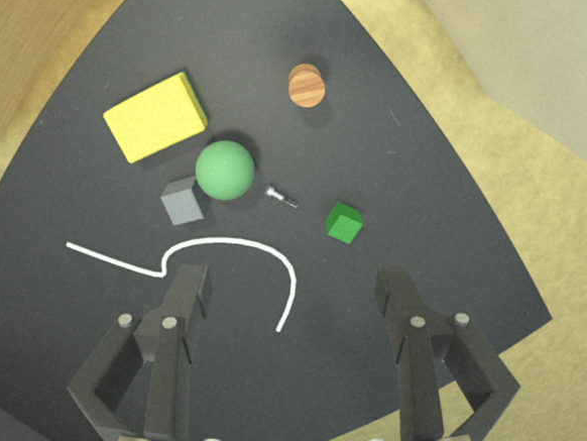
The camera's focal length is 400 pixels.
How much reach is still needed along the approach axis to get level with the cube located at (185, 201) in centimeters? Number only.
Answer:
22.2
Could you tell me how far to the left or right the sponge located at (157, 117) is from the fingers in centimeters?
Answer:
12.6 to the left
Compute the lateral displacement of the block located at (343, 222) from the center of the fingertips. Measure in centimeters.
Answer:
5.1 to the right
What lateral correction lines the TCP up with the ball located at (225, 170) in centimeters?
Answer:
6.0 to the left
Shift the hand to face the point at (91, 64): how much over and up or down in centimeters?
Answer:
20.3 to the left; 4.9 up
